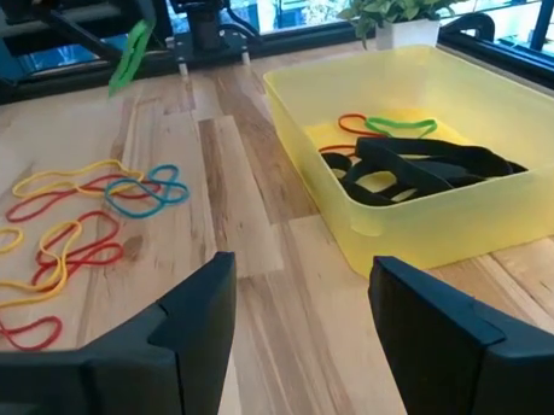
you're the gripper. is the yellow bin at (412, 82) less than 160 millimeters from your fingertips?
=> no
